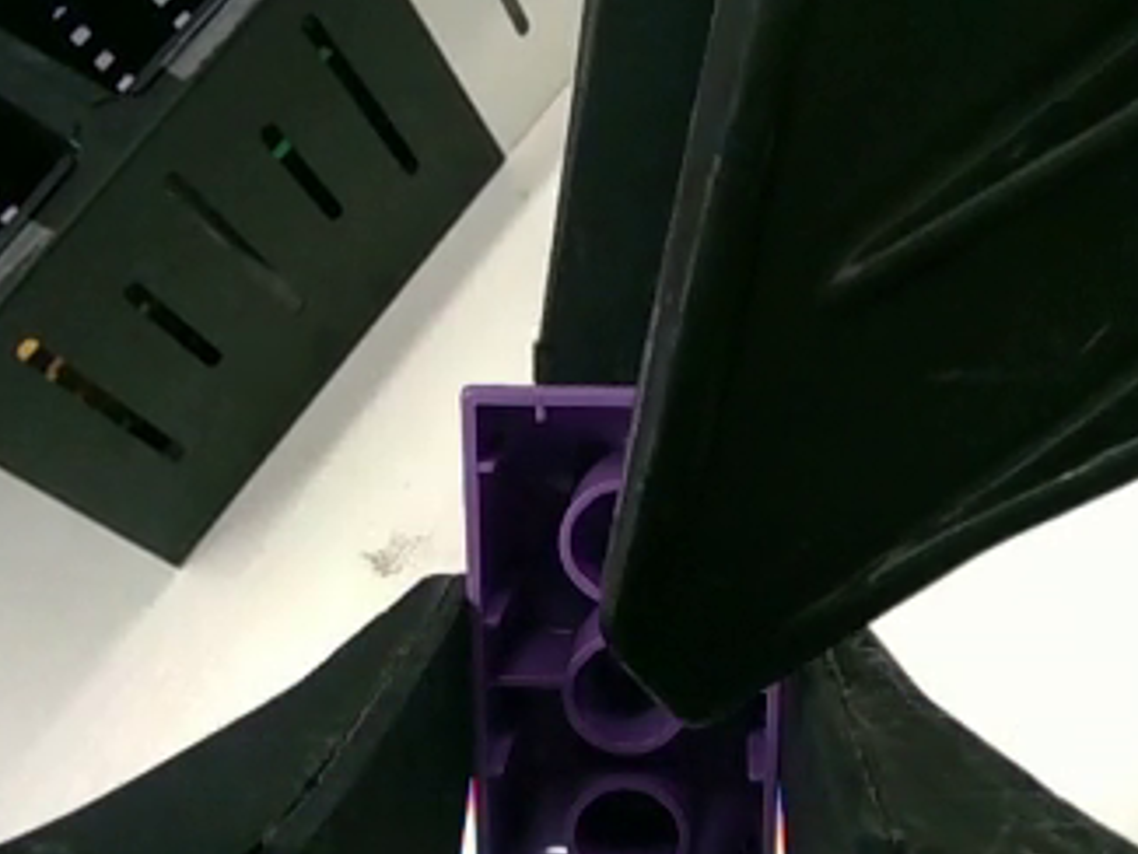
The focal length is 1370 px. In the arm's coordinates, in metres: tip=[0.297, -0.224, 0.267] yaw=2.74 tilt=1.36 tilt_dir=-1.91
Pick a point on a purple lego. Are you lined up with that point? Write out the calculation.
Purple lego: at (625, 820)
Spot straight below the gripper: (619, 615)
Offset right in the picture ≈ 0.000 m
Offset up in the picture ≈ -0.021 m
Picture right, in the arm's axes = (cos(yaw), sin(yaw)) = (cos(2.74), sin(2.74)) = (-0.920, 0.391)
Picture up, in the arm's axes = (-sin(yaw), cos(yaw)) = (-0.391, -0.920)
Move = offset right · picture right + offset up · picture up = 0.000 · (-0.920, 0.391) + (-0.021) · (-0.391, -0.920) = (0.008, 0.019) m
New position = tip + move = (0.297, -0.224) + (0.008, 0.019) = (0.305, -0.205) m
Distance to move = √(0.008² + 0.019²) = 0.021 m
Lined up (within 0.02 m)? 0.021 ≥ 0.02, so no
